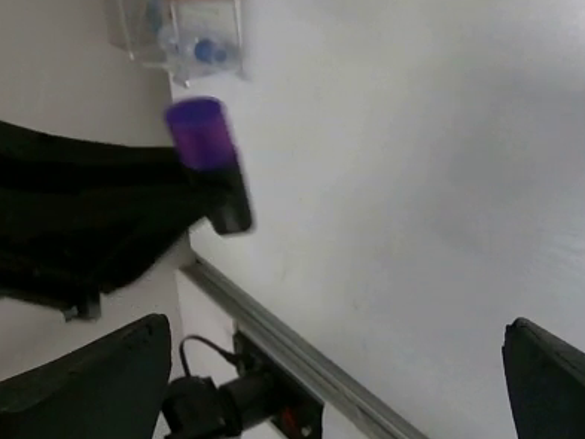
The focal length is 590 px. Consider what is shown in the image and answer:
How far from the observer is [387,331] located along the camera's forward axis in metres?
0.49

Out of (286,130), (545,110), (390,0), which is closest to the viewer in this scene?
(545,110)

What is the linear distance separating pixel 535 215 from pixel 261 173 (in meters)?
0.34

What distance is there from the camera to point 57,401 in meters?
0.10

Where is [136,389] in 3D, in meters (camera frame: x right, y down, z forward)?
(-0.034, 0.037, 0.129)

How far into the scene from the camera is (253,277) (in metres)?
0.71

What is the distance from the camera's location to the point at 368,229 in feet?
1.58

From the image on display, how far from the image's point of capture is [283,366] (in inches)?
26.51

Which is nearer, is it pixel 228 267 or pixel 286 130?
pixel 286 130

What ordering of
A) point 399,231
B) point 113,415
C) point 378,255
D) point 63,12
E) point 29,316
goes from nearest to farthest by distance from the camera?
point 113,415 → point 399,231 → point 378,255 → point 63,12 → point 29,316

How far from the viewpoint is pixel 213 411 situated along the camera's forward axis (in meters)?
0.64

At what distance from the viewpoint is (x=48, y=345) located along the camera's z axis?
85.3 centimetres

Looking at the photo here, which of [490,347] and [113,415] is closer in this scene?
[113,415]

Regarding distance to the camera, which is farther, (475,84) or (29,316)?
(29,316)

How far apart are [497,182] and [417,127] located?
0.252 feet

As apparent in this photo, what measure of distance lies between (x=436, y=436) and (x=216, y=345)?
44.4 centimetres

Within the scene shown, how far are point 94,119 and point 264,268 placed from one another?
31.3cm

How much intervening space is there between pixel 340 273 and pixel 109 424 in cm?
42.9

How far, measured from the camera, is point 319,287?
577 millimetres

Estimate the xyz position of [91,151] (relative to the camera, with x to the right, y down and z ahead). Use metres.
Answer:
(-0.094, -0.032, 0.289)

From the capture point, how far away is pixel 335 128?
48.9cm

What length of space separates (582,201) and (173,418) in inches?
18.83

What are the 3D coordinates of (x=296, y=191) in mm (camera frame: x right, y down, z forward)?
(5, -27, 569)
